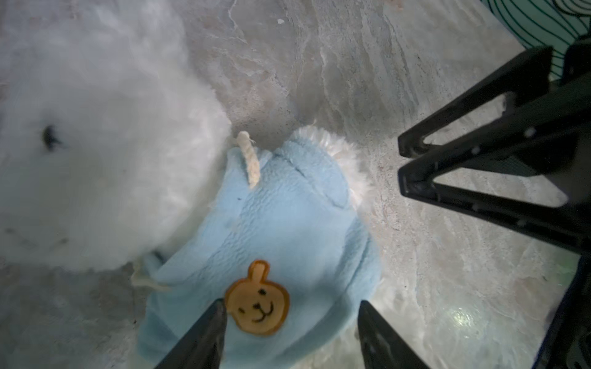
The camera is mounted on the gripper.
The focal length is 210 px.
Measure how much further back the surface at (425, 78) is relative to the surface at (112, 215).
Roughly 7.2 inches farther from the camera.
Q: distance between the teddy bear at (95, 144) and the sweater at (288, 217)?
Estimated: 3.6 inches.
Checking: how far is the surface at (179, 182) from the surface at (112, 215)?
Estimated: 1.2 inches.
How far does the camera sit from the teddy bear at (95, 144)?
Depth: 3.6 inches.
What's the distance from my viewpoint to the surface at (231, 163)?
It's about 4.1 inches away.
